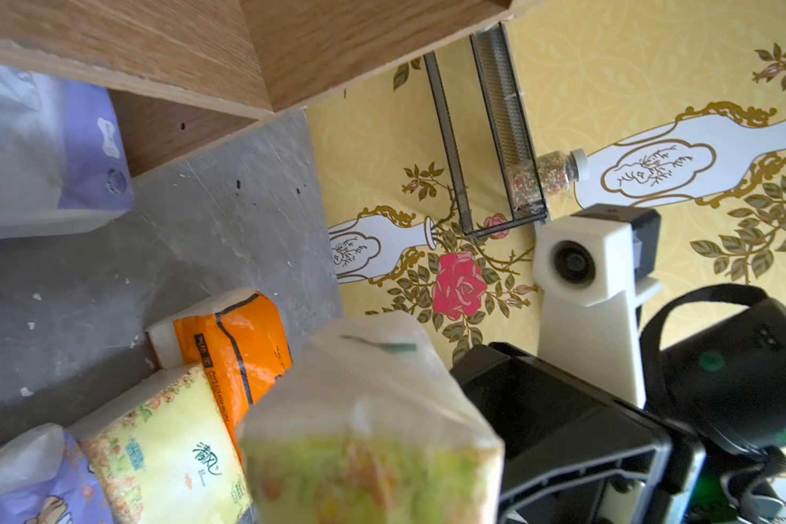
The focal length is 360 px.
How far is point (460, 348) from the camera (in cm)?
71.4
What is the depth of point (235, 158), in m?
0.480
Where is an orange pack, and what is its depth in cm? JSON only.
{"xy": [235, 339], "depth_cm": 29.1}
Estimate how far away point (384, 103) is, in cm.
77.3
